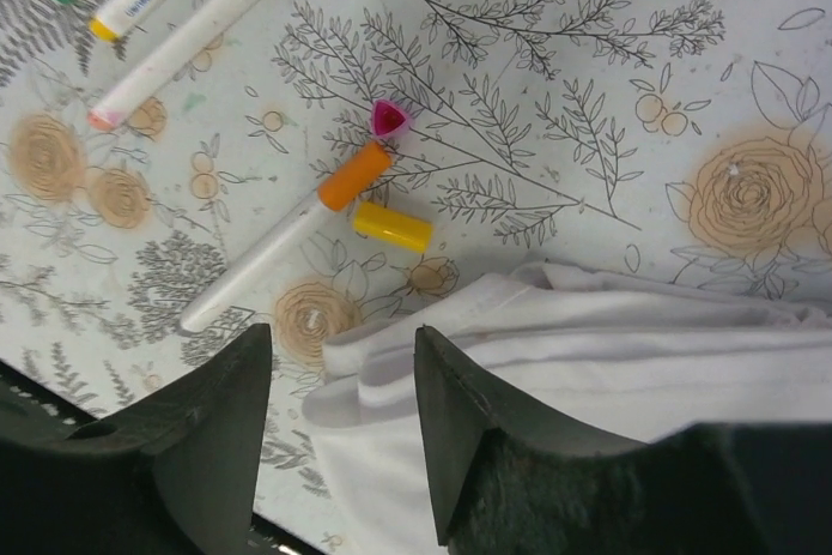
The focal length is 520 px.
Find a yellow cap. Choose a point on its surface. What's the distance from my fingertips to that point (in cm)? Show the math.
Where the fingertips would meet: at (341, 334), depth ≈ 14.9 cm
Yellow cap: at (383, 224), depth ≈ 20.3 cm
Forward = object depth − fingertip depth = 20.3 − 14.9 = 5.4 cm
Right of the fingertips ≈ 1.6 cm
Down from the fingertips ≈ -3.6 cm
Straight-line distance = √(forward² + right² + down²) = √(5.4² + 1.6² + (-3.6)²) = 6.7 cm
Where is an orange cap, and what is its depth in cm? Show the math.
Pixel: (359, 172)
Edges: (324, 203), (383, 151)
Span in pixels = √((383 − 324)² + (203 − 151)²) = 79 px
True span ≈ 3.0 cm
Distance from the camera = focal length × true span / span in pixels = 520 × 3.0 / 79 = 19.7 cm
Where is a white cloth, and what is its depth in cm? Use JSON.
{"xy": [648, 356], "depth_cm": 18.0}
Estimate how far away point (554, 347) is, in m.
0.190
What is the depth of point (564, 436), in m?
0.070
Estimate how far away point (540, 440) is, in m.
0.068
